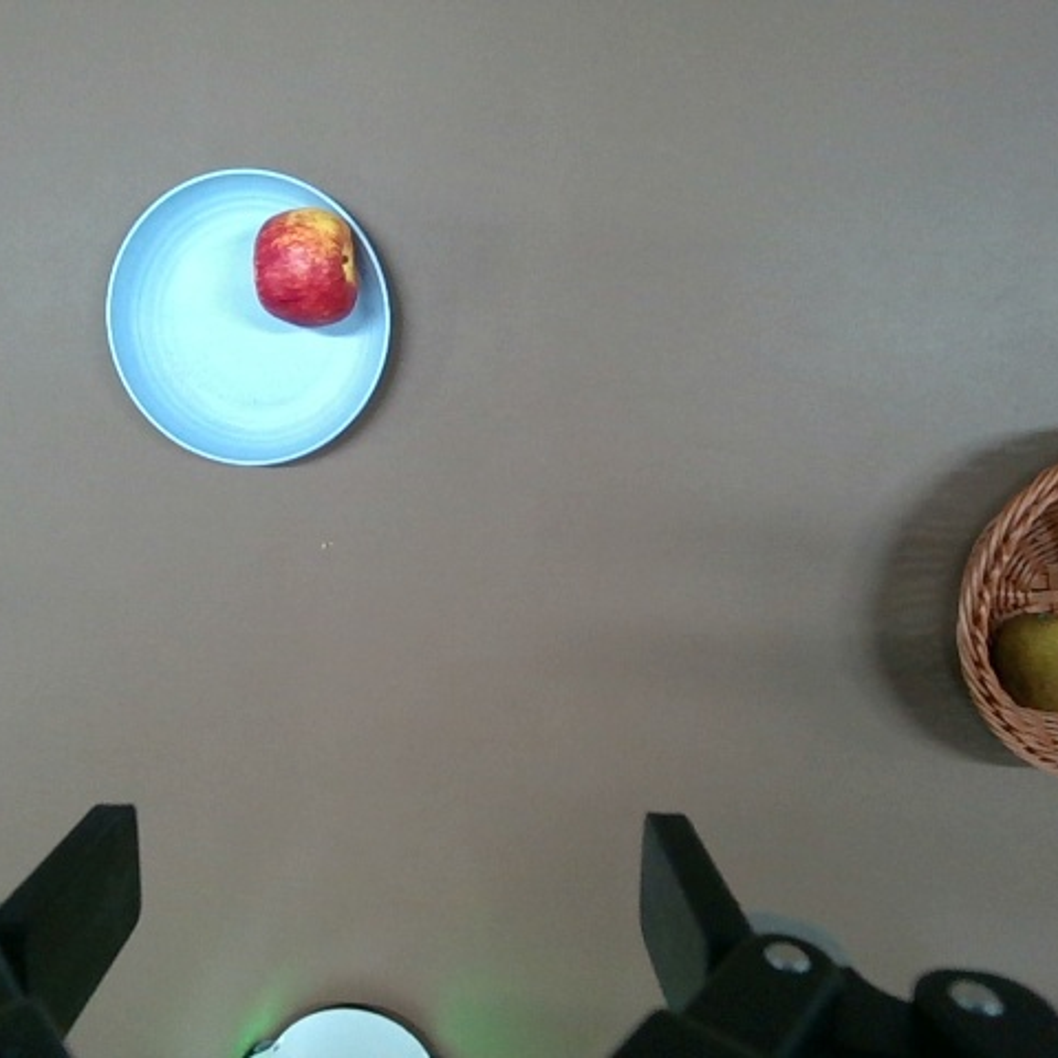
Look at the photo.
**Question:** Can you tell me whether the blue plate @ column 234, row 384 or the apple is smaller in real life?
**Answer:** the apple

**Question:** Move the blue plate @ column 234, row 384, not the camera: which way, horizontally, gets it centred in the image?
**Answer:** right

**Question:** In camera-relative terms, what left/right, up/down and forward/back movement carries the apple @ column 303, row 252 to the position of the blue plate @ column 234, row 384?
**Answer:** 62 mm to the left, 69 mm down, 78 mm forward

